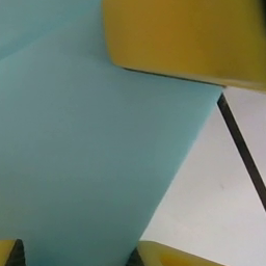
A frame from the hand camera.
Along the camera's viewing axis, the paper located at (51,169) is 112 millimetres out.
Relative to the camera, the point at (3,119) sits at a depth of 110 millimetres.
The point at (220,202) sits 136 millimetres from the camera.
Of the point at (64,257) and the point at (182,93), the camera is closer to the point at (64,257).
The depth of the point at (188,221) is 131 millimetres.
